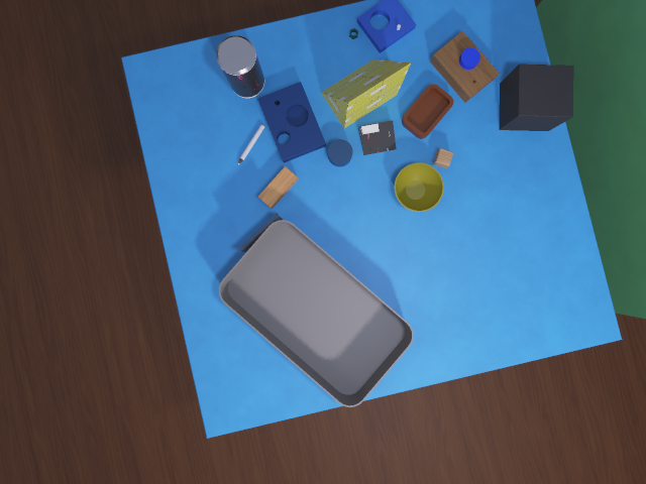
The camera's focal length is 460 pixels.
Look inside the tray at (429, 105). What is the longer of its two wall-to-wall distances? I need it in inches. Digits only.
3.2
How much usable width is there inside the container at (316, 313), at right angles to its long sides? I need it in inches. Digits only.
7.0
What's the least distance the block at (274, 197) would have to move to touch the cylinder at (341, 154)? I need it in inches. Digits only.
2.7
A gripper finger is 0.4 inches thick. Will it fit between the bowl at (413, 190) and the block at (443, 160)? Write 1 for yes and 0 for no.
1
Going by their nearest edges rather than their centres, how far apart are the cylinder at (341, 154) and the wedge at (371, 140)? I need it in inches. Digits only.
0.8
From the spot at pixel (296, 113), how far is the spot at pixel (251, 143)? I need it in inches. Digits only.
4.0
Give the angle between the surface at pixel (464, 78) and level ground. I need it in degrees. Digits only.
0
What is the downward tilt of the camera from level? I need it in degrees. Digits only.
88
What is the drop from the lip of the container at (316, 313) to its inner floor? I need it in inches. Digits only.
2.5
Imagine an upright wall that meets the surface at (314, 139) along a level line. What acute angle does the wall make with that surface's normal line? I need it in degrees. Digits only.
0
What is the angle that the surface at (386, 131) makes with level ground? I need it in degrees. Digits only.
21
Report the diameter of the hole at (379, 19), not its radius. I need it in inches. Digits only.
1.5
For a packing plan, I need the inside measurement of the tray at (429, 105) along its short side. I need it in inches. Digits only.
1.8
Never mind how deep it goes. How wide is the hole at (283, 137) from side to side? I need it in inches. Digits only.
1.0
